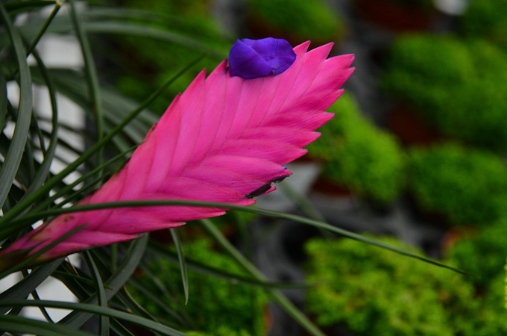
<question>Let me know the depth of the arching grass-like leaf at <180, 261>.</question>
<answer>Around 346 mm.</answer>
<question>Let me know the depth of the narrow green leaf at <221, 272>.</question>
<answer>Around 394 mm.</answer>
<question>Let me know the depth of the purple flower.</question>
<answer>Around 292 mm.</answer>
